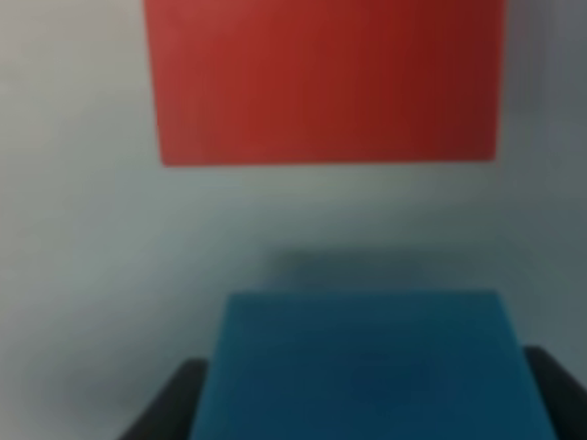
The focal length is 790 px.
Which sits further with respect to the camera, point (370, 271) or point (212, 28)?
point (370, 271)

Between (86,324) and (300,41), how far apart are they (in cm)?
7.5

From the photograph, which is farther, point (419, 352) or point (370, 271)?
point (370, 271)

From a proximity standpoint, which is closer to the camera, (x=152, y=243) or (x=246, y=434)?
(x=246, y=434)

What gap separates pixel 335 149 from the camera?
0.355 feet

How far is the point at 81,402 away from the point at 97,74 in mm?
64

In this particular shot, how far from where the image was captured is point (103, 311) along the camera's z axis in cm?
15.0

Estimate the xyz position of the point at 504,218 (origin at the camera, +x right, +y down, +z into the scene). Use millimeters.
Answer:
(39, 0, 146)

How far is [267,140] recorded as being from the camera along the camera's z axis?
0.108 meters

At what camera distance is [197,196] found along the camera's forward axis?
5.62 inches

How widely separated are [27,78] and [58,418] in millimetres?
57

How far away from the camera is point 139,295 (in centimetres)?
14.9

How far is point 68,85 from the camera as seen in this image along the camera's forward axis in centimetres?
13.5

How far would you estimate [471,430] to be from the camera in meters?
0.096

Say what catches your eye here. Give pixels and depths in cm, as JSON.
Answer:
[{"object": "teal-blue matte cube", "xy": [374, 394], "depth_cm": 10.2}]

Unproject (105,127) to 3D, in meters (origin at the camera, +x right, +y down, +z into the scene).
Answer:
(-0.032, -0.016, 0.137)

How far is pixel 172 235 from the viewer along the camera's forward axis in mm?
145
